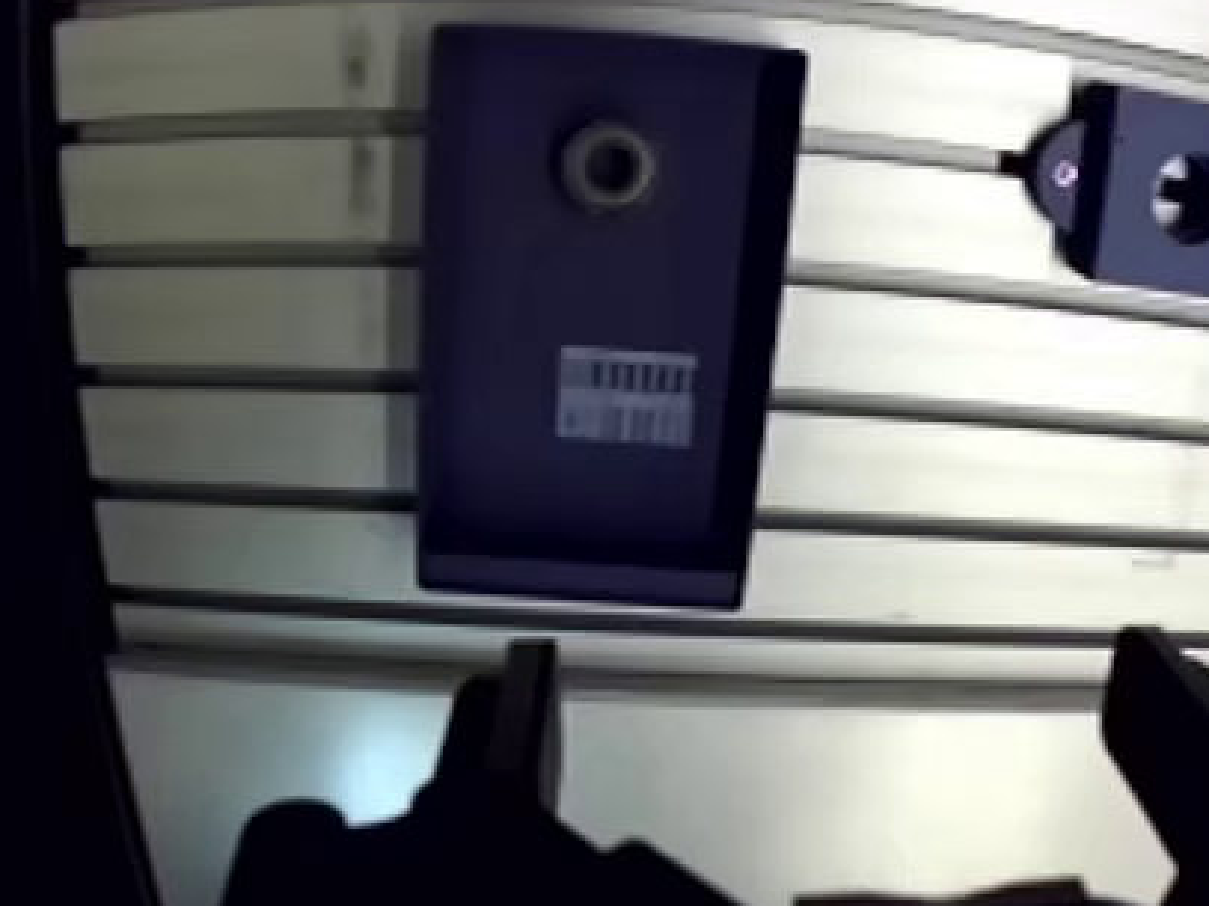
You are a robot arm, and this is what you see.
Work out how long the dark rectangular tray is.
close to 20.9 centimetres

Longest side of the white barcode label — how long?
Around 5.2 centimetres, longest side.

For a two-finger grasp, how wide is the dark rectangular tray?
Probably around 12.7 centimetres.

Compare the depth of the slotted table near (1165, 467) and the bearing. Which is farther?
The slotted table sits farther back.

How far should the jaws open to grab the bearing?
I'd say 3.3 centimetres.

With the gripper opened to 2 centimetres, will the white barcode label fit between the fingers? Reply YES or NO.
NO

